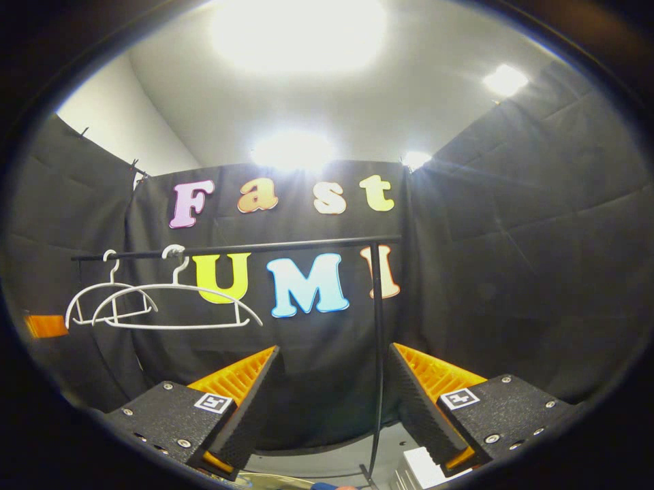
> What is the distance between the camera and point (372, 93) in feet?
It's about 5.6 feet away.
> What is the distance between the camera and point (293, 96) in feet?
It's about 5.9 feet away.
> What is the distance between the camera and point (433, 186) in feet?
It's about 3.5 feet away.
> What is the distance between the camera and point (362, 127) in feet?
It's about 7.5 feet away.
